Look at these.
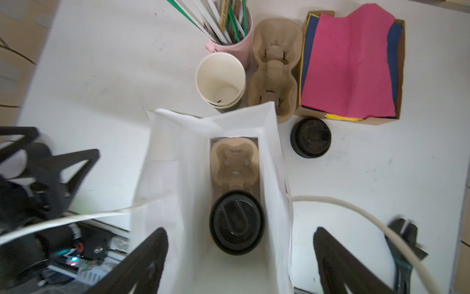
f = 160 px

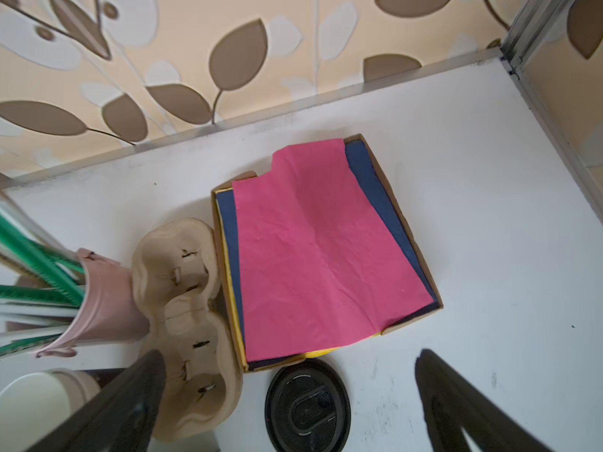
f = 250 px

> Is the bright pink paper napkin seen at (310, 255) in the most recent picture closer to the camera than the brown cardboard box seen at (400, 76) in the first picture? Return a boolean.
true
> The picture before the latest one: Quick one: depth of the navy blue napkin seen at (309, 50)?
36.2 centimetres
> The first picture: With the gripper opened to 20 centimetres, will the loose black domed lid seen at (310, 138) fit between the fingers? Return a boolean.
true
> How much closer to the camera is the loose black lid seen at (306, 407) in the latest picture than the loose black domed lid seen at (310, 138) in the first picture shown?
10.8 centimetres
